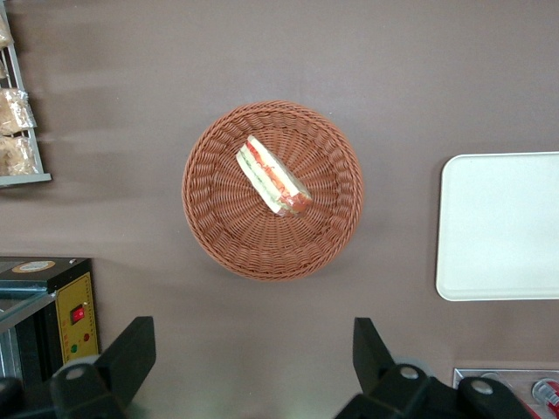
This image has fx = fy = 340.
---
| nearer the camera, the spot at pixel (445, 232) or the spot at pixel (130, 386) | the spot at pixel (130, 386) |
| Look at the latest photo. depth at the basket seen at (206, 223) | 0.582 metres |
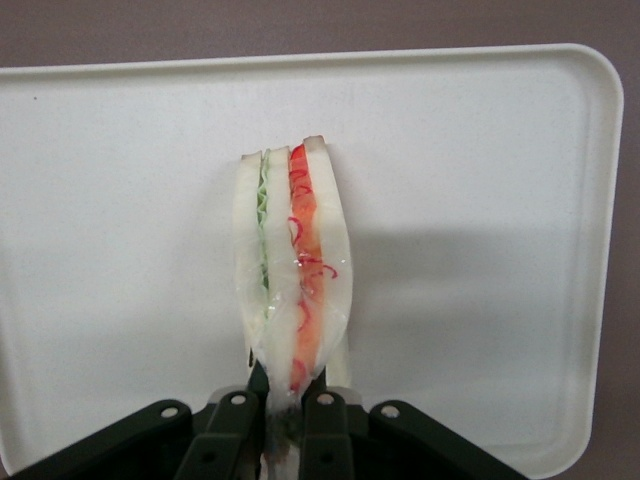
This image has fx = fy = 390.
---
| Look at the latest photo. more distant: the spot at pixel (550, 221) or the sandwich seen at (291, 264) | the spot at pixel (550, 221) |
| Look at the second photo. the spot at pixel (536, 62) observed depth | 0.216 metres |
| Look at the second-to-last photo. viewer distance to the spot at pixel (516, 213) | 0.591 metres |
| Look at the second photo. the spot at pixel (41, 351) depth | 0.244 metres |
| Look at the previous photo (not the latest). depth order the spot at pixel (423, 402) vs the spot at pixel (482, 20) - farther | the spot at pixel (482, 20) |
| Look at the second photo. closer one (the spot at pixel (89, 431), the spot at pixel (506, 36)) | the spot at pixel (506, 36) |
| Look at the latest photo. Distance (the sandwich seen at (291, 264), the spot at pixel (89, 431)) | 0.215 metres |
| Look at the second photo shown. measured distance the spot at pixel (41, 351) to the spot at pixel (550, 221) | 0.327 metres |
